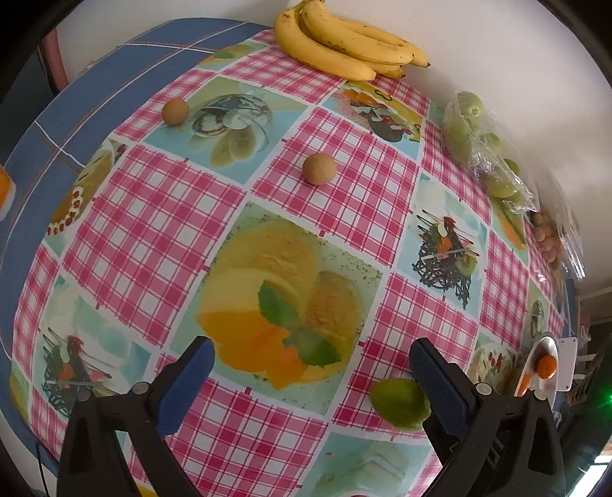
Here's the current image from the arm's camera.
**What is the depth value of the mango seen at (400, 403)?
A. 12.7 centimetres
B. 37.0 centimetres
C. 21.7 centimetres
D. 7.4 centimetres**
A

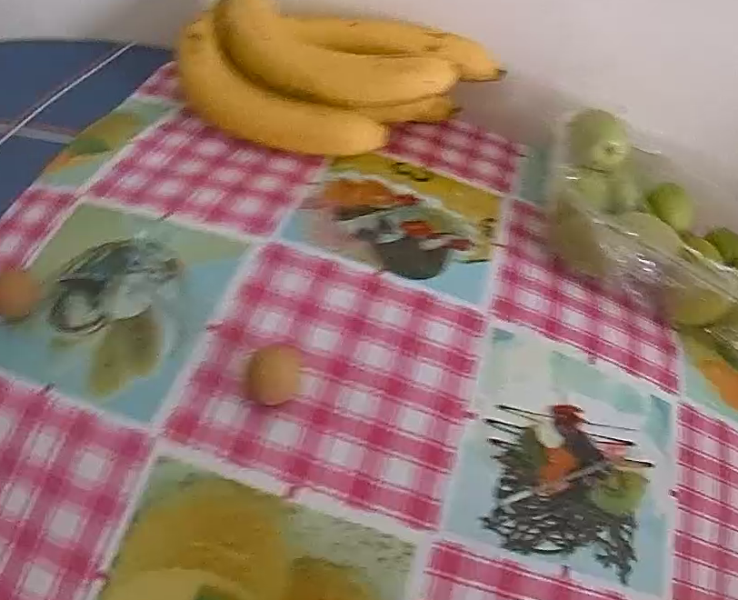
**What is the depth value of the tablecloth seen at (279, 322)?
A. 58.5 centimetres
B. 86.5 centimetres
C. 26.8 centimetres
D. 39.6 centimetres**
C

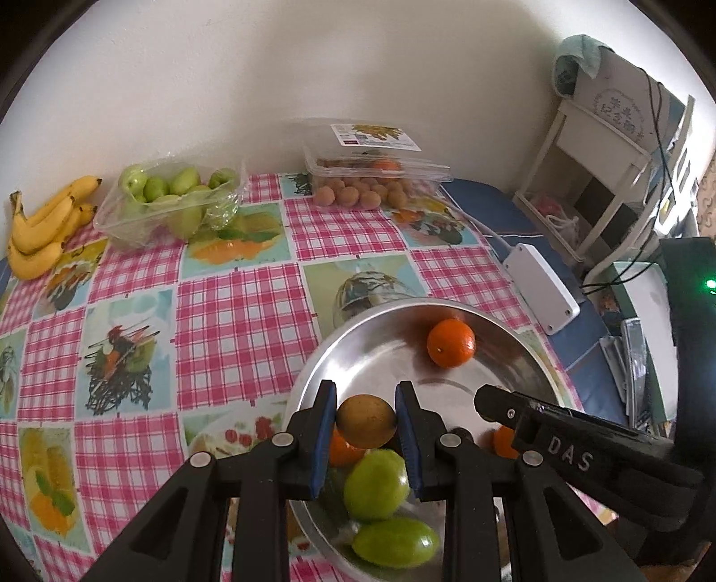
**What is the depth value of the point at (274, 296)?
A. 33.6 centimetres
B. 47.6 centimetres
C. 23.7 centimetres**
C

